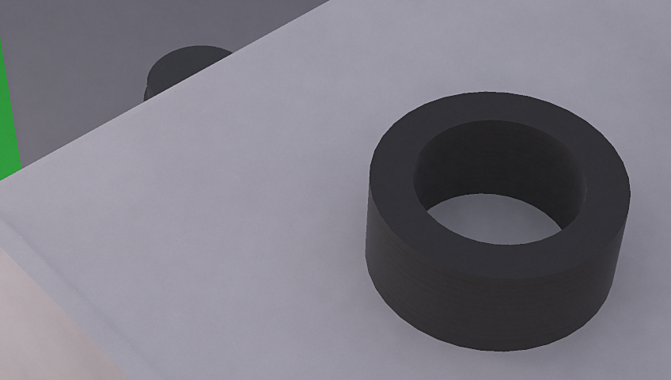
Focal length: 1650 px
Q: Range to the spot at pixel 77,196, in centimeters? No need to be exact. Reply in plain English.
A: The camera's distance to the spot at pixel 77,196 comes out to 77 cm.
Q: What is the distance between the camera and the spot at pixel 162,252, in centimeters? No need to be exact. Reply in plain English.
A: The estimated depth of the spot at pixel 162,252 from the camera is 75 cm.
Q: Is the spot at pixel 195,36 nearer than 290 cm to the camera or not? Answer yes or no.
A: yes
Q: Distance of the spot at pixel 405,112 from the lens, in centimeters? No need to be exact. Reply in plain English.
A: Seen from the camera, the spot at pixel 405,112 lies at a depth of 82 cm.
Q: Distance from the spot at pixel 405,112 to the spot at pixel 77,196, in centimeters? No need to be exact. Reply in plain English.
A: A straight line from the spot at pixel 77,196 to the spot at pixel 405,112 would be 17 cm long.
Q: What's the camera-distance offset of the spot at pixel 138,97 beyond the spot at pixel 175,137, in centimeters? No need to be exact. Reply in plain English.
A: Measured from the camera, the spot at pixel 138,97 sits behind the spot at pixel 175,137 by 67 cm.
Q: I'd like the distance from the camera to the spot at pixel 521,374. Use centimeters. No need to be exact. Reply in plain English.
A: The spot at pixel 521,374 appears at a camera distance of 71 cm.
